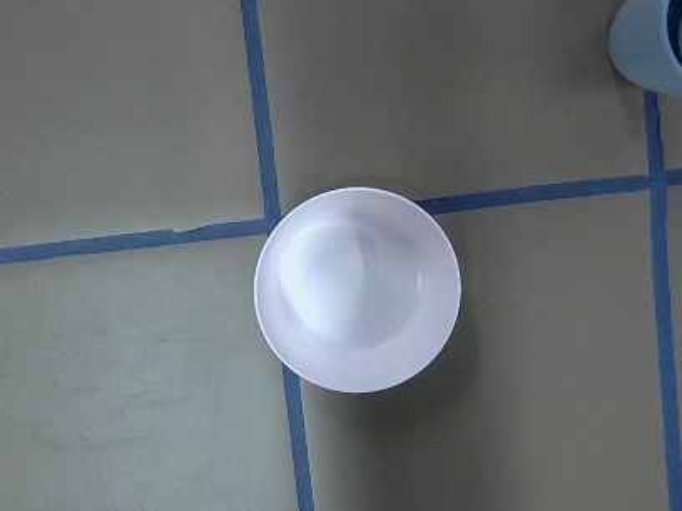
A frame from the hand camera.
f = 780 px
Locate the pale pink bowl with one point.
=> 356,289
how far away is pixel 393,132 from the camera in this shot
A rough figure will do. Say it as you would aloud.
=> Nineteen inches
Could you estimate how far pixel 216,122 is from the camera? A rough figure will do. Say it as you would aloud.
=> Nineteen inches
